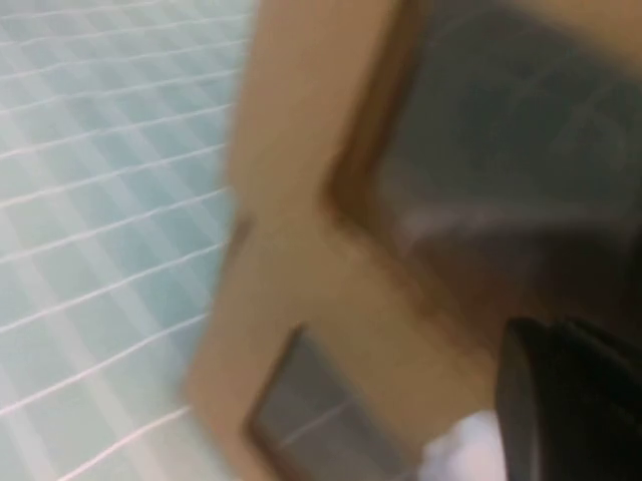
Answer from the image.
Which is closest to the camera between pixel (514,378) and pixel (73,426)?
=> pixel (514,378)
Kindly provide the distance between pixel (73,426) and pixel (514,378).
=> 26.6 cm
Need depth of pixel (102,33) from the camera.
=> 57.2 cm
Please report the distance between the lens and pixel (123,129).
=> 47.4 cm
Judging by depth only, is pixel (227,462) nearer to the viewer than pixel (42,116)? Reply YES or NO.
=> YES
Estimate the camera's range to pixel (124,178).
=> 43.5 cm
